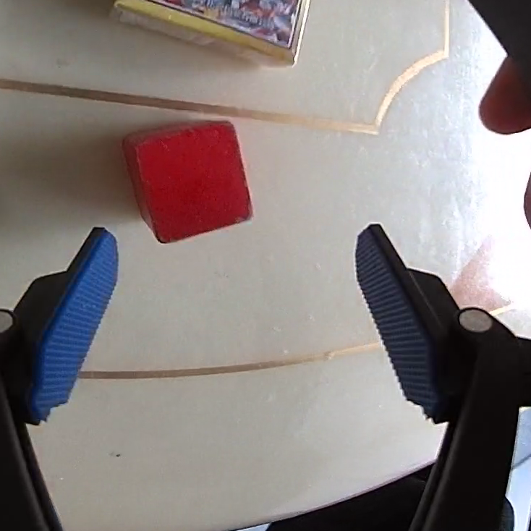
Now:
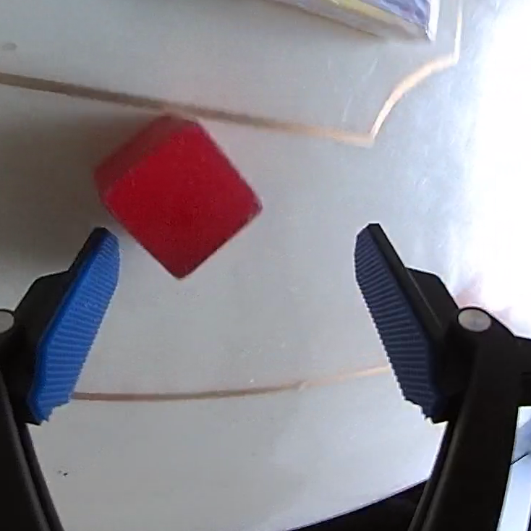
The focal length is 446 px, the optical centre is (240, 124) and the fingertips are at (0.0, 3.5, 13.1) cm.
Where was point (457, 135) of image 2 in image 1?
[453, 121]
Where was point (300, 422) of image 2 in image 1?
[326, 394]
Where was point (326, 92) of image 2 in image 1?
[332, 88]
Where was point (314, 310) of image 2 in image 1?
[332, 282]
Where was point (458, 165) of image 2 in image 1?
[456, 147]
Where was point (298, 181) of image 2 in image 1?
[311, 166]
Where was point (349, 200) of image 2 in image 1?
[358, 183]
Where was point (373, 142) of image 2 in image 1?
[378, 130]
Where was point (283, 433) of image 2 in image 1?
[312, 405]
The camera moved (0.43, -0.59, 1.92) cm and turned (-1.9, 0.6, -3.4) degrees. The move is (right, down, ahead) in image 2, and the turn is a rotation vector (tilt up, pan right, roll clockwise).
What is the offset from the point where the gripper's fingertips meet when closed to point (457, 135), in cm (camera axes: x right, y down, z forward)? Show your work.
In image 1: (453, 121)
Lens distortion: significant, but it mostly cancels in the depth
With the camera's turn undone = (453, 121) rotated by (1.9, -0.6, 3.4) degrees = (448, 119)
Disparity in y = 119 - 135 = -16 px
Pixels from centre = 119 - 124 = -5 px
Depth = (focal length × move down - pixels from centre × move ahead) / disparity = (446 × (-0.59) - (-5) × 1.92) / (-16) = (-263.14 - (-9.6)) / (-16) = -253.54 / (-16) = 15.8 cm
Right of the camera ≈ 8.4 cm
Down from the camera ≈ 0.4 cm
Offset = (right, down, depth) - fingertips = (8.4, 0.4, 15.8) - (0.0, 3.5, 13.1) = (8.4, -3.1, 2.7) cm
Between the fingers? no
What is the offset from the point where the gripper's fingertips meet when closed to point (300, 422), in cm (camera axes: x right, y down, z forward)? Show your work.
In image 1: (326, 394)
Lens distortion: too large to triangulate
Depth by eye ≈ 13.9 cm
Right of the camera ≈ 2.2 cm
Down from the camera ≈ 11.2 cm
Offset = (right, down, depth) - fingertips = (2.2, 11.2, 13.9) - (0.0, 3.5, 13.1) = (2.2, 7.7, 0.8) cm
Between the fingers? no
